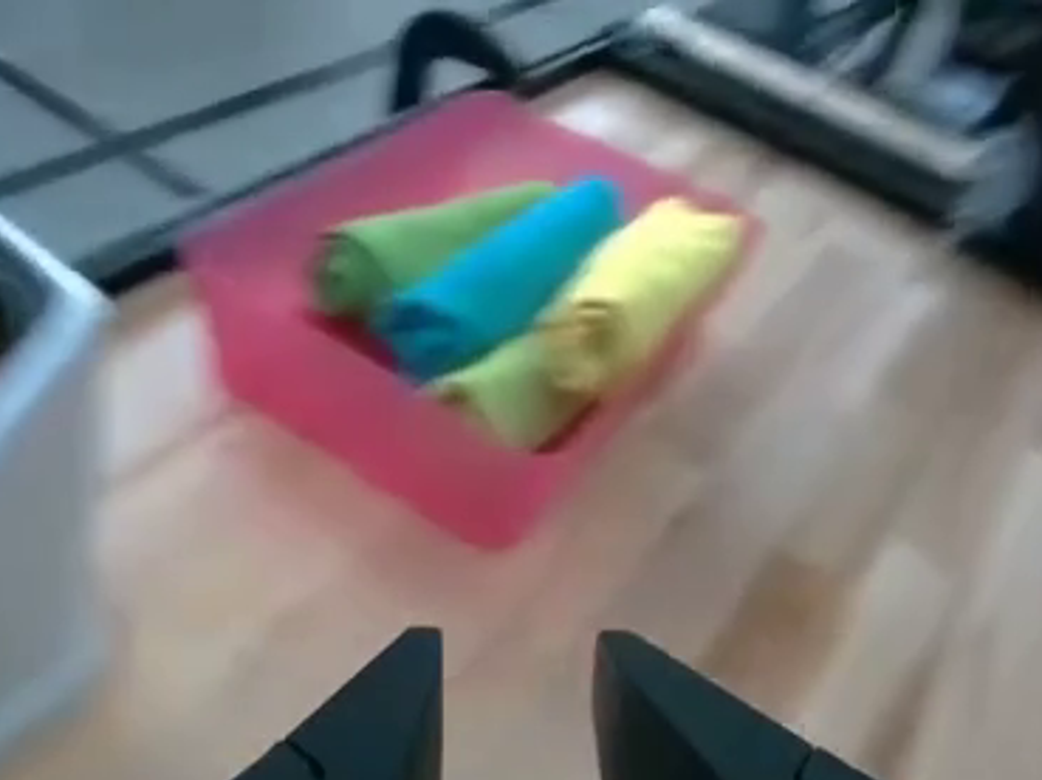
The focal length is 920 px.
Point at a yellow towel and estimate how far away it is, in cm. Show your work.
Pixel: (659, 258)
Edges: (590, 255), (673, 323)
Span in pixels = sqrt((673 - 590)^2 + (323 - 255)^2) = 107 px
Actual span: about 4.7 cm
Depth = focal length * actual span / span in pixels = 920 * 4.7 / 107 = 40.4 cm
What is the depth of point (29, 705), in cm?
28.9
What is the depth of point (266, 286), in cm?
42.0
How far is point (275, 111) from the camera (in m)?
2.048
